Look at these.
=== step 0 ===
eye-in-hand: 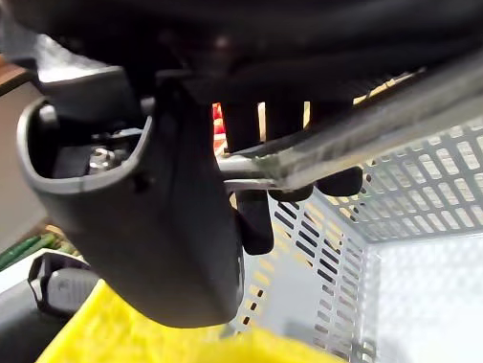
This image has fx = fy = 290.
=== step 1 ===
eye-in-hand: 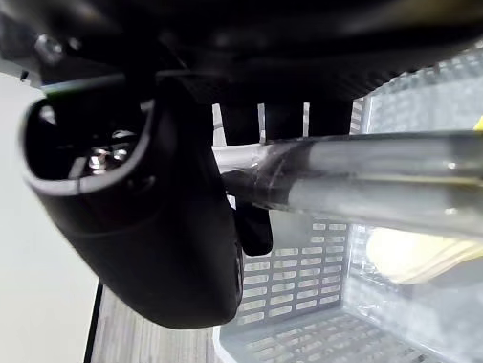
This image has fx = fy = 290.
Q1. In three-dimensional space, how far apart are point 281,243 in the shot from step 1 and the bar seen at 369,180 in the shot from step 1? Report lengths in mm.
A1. 250

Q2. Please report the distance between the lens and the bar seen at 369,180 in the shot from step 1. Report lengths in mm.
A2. 71

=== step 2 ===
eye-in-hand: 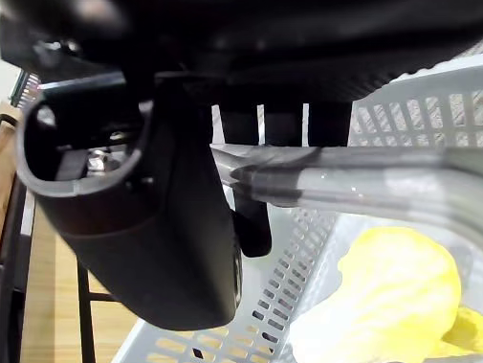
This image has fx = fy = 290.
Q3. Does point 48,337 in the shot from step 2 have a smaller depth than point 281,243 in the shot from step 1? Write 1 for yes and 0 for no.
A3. 0

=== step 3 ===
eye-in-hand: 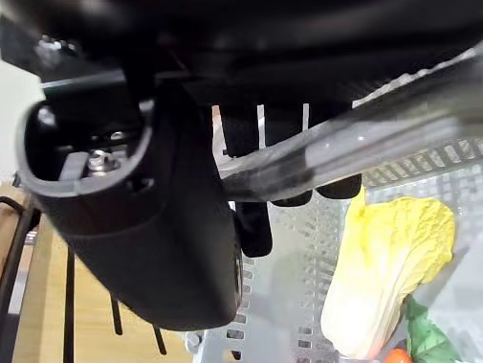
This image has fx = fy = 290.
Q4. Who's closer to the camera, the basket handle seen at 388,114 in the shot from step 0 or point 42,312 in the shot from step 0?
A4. basket handle seen at 388,114 in the shot from step 0

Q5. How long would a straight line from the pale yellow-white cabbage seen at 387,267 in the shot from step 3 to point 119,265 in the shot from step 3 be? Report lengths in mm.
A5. 267

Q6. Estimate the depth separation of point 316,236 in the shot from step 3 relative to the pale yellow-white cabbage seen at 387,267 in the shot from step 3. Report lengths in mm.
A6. 77

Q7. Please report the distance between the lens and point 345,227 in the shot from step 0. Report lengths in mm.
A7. 355

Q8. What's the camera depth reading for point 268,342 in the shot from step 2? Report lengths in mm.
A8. 284

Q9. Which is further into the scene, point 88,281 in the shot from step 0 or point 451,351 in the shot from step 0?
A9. point 451,351 in the shot from step 0

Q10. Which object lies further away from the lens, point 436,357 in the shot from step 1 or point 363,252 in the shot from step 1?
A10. point 363,252 in the shot from step 1

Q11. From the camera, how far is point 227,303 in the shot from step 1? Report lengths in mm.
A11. 89

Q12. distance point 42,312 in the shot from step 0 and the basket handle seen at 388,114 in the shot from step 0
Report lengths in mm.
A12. 176

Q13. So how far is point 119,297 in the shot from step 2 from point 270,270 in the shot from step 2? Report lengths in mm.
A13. 229

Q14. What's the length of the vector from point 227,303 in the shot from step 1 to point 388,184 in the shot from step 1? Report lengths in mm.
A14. 57

